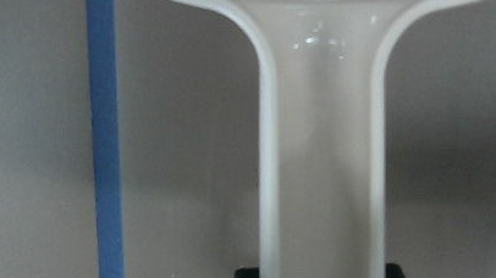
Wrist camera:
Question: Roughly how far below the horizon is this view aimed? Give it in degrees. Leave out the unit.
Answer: 78

